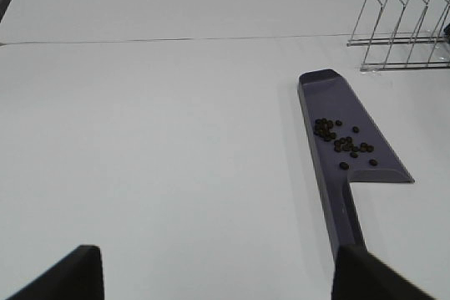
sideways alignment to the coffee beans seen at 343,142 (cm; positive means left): -16
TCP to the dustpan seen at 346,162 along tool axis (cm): 36
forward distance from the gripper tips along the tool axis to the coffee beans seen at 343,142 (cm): 39
